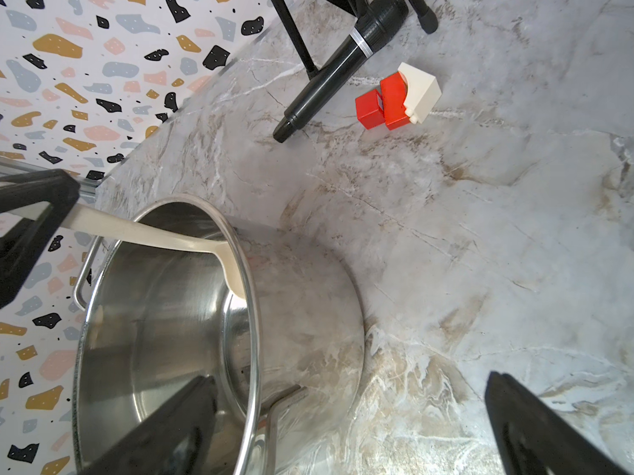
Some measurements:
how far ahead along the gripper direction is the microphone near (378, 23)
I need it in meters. Around 0.346 m forward.
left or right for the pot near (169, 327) I'm going with left.
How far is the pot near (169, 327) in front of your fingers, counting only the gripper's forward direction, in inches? I'd say 7.6 in.
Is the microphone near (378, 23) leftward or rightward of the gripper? For the microphone near (378, 23), it's right.
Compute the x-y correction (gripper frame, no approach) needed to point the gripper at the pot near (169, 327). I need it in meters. Shift 0.226 m left and 0.169 m down.
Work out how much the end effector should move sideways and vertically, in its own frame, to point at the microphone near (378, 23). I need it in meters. Shift 0.026 m right and 0.138 m up.
